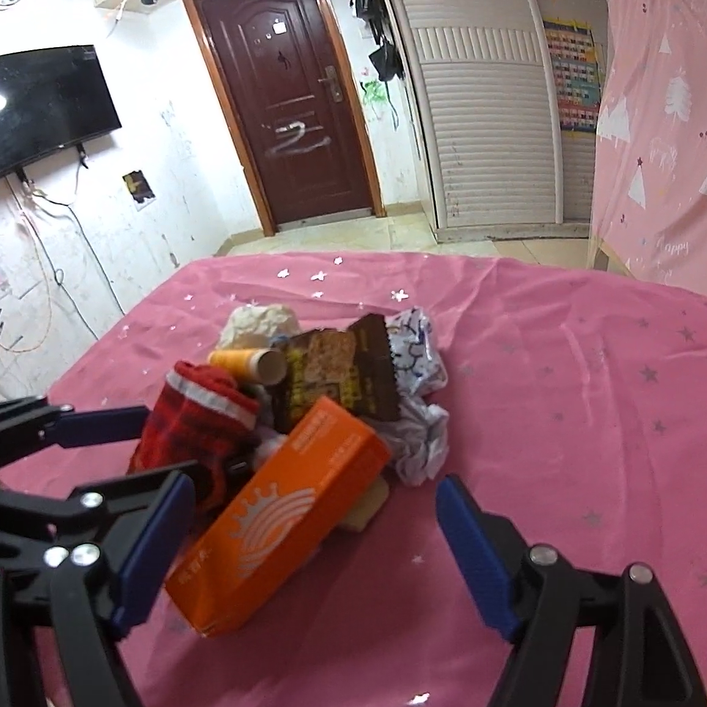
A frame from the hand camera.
The real width of the orange box at (277, 520) is roughly three centimetres.
The orange box at (277, 520) sits eleven centimetres from the camera.
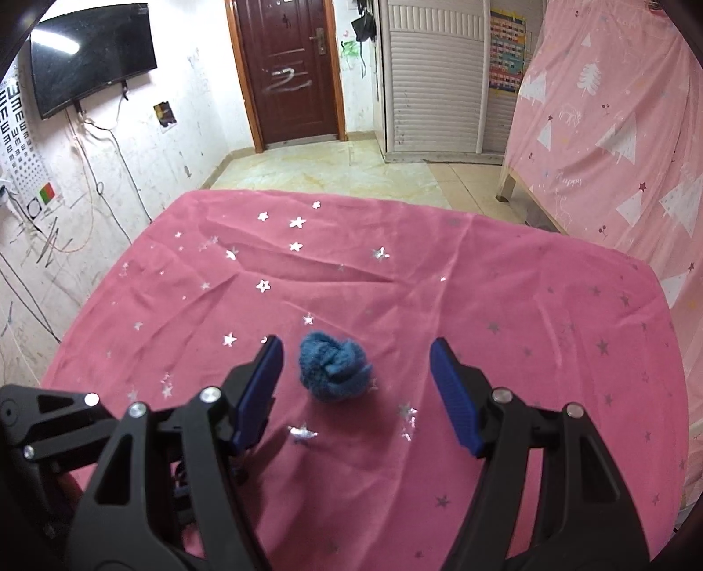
The real width of the blue knitted ball at (334, 372) is roughly three centimetres.
The white shutter cabinet at (431, 75) sits one hundred forty-one centimetres from the camera.
